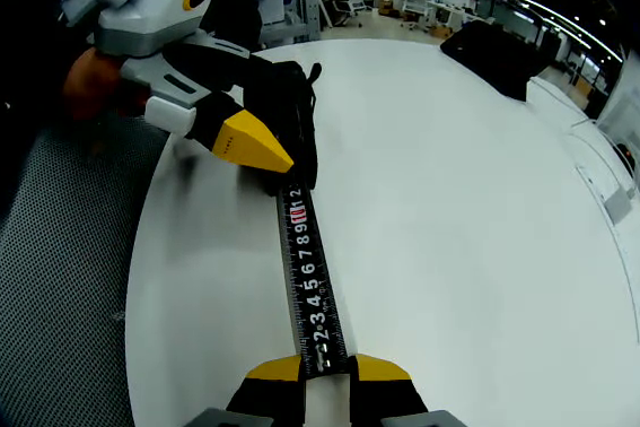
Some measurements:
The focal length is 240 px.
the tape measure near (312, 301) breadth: 2.2 centimeters
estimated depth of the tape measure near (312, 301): 11.7 centimeters
